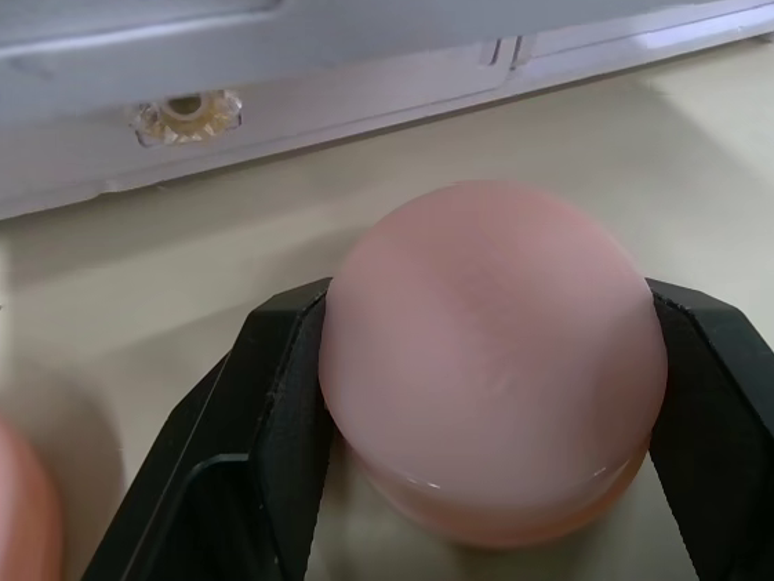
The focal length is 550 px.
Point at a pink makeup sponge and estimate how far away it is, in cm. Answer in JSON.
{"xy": [494, 366], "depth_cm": 7.9}
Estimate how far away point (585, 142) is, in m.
0.14
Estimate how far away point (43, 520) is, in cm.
7.5
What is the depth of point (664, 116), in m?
0.15
